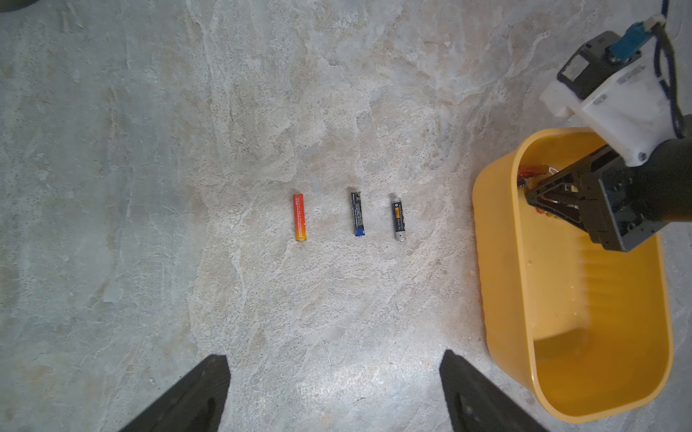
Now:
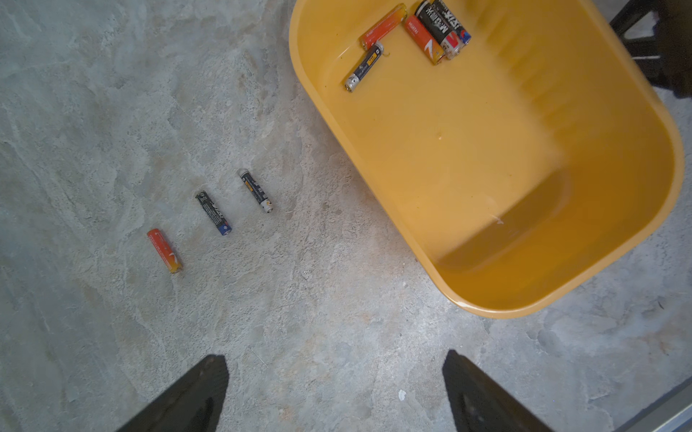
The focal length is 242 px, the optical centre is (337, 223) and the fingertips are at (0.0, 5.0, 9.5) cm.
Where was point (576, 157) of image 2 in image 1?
[597, 328]
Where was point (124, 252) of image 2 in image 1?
[256, 194]
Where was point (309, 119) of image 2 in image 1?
[456, 193]
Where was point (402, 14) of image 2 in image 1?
[545, 172]
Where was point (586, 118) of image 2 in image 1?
[618, 310]
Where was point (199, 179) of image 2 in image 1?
[356, 179]
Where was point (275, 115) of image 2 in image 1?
[435, 174]
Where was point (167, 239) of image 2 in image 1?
[304, 208]
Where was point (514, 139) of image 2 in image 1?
[566, 293]
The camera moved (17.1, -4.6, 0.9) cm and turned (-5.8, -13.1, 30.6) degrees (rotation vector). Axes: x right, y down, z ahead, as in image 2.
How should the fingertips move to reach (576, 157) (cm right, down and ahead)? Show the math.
In image 1: (597, 328)
Lens distortion: small
Corrected for the turn = (597, 328) rotated by (5.8, 13.1, -30.6) degrees = (774, 119)
Disparity in x = 774 - 576 = 198 px
Pixels from centre = 774 - 337 = 437 px
Depth = (focal length × move right - pixels from centre × move ahead) / disparity = (242 × 17.1 - 437 × 0.9) / 198 = (4138.2 - 393.3) / 198 = 3744.9 / 198 = 18.9 cm
Right of the camera ≈ 18.7 cm
Down from the camera ≈ -4.9 cm
Offset = (right, down, depth) - fingertips = (18.7, -4.9, 18.9) - (0.0, 5.0, 9.5) = (18.7, -9.9, 9.4) cm
Would the fingertips close on that exact spot? no
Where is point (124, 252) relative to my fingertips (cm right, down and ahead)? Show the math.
In image 1: (256, 194)
Lens distortion: small
Corrected for the turn = (256, 194) rotated by (5.8, 13.1, -30.6) degrees = (302, 202)
Disparity in x = 302 - 124 = 178 px
Pixels from centre = 302 - 337 = -35 px
Depth = (focal length × move right - pixels from centre × move ahead) / disparity = (242 × 17.1 - (-35) × 0.9) / 178 = (4138.2 - (-31.5)) / 178 = 4169.7 / 178 = 23.4 cm
Right of the camera ≈ -20.6 cm
Down from the camera ≈ 2.6 cm
Offset = (right, down, depth) - fingertips = (-20.6, 2.6, 23.4) - (0.0, 5.0, 9.5) = (-20.6, -2.4, 13.9) cm
Would the fingertips close on that exact spot? no
